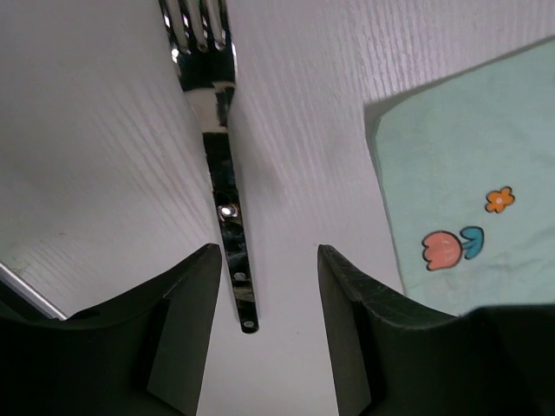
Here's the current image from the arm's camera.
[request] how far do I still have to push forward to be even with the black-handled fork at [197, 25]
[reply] 52 millimetres
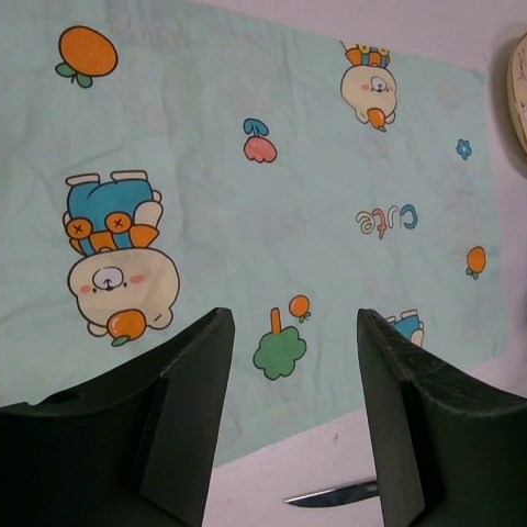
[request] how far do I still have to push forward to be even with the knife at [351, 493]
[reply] 10 millimetres
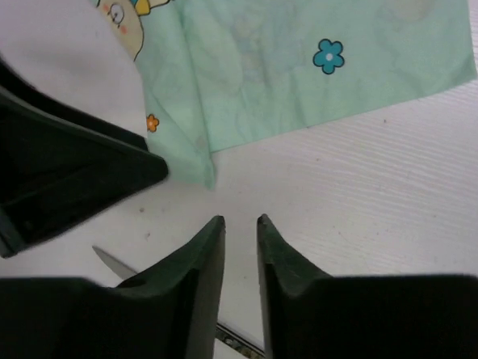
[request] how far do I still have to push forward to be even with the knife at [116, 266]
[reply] 69 millimetres
